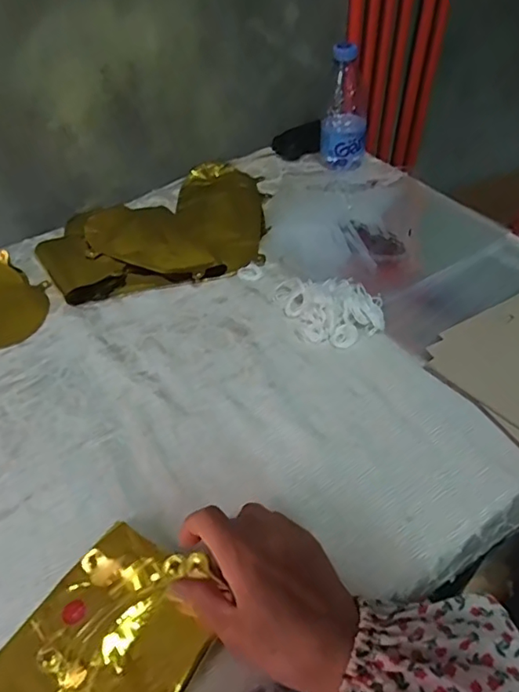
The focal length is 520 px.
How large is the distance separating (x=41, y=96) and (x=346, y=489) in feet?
1.839

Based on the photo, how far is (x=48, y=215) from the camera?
70.1 centimetres

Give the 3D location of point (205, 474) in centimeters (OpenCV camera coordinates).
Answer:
(-4.5, 10.7, 43.6)

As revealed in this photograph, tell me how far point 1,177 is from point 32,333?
0.712ft

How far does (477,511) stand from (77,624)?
11.55 inches

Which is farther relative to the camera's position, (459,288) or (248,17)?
(248,17)

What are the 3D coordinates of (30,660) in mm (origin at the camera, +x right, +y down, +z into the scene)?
(-143, 196, 327)

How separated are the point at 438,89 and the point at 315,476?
3.481 feet

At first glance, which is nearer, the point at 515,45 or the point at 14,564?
the point at 14,564

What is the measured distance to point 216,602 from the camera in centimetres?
32.1

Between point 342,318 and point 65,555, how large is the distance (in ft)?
1.090

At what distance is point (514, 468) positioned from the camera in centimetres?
41.3

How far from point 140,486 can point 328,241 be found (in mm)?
374

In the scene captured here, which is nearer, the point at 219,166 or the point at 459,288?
the point at 459,288

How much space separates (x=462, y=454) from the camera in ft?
1.390

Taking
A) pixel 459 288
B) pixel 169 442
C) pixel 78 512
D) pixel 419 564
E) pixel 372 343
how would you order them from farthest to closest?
pixel 459 288 > pixel 372 343 > pixel 169 442 > pixel 78 512 > pixel 419 564

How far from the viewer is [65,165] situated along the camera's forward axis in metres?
0.679

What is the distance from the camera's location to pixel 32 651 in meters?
0.330

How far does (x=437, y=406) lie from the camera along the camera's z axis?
0.468m

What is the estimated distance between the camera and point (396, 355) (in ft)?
1.695

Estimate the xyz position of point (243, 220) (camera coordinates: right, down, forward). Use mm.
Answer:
(-21, -167, 694)

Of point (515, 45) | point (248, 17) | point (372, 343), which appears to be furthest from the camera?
point (515, 45)

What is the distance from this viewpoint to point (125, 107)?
67.0 centimetres
